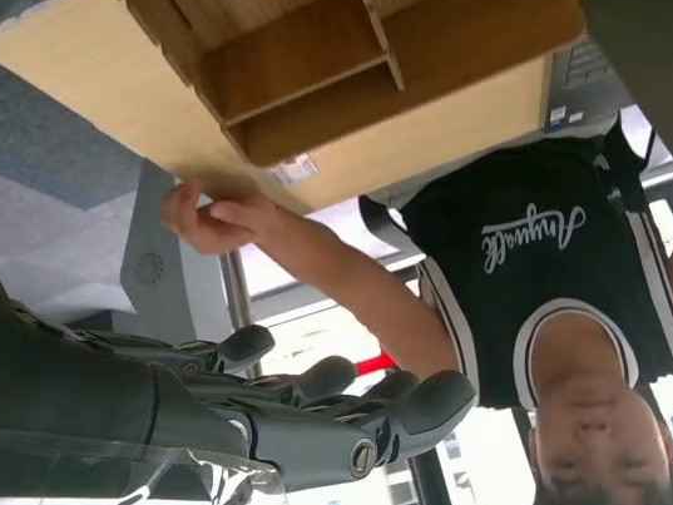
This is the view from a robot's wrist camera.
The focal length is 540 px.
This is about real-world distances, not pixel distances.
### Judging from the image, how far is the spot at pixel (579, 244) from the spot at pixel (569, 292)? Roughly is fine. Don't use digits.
Eight centimetres.

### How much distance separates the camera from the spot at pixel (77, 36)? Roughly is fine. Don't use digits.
Thirty-six centimetres.

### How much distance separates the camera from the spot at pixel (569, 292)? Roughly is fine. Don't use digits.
Eighty-seven centimetres.

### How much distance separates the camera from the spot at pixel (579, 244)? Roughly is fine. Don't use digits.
Eighty-nine centimetres.

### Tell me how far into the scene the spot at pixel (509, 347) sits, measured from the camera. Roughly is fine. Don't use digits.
Eighty-eight centimetres.

